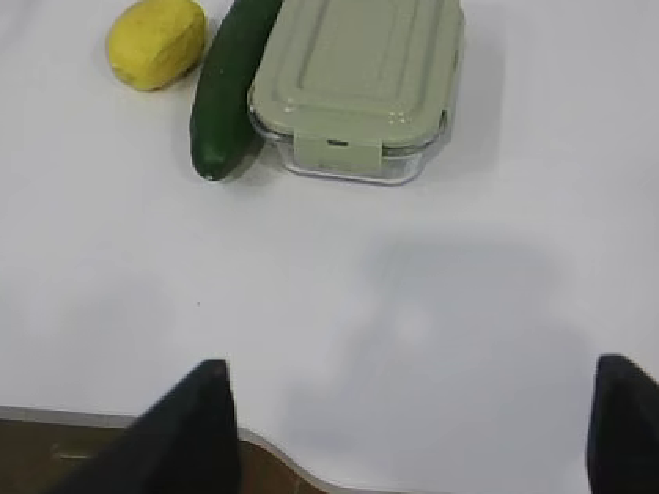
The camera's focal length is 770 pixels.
How far must I translate sideways so my jaws align with the lemon at pixel <156, 40>?
A. right: 0.14 metres
B. left: 0.14 metres
B
Distance the end effector must still advance to come level with the lemon at pixel <156, 40>?
A. 0.37 metres
B. 0.75 metres
A
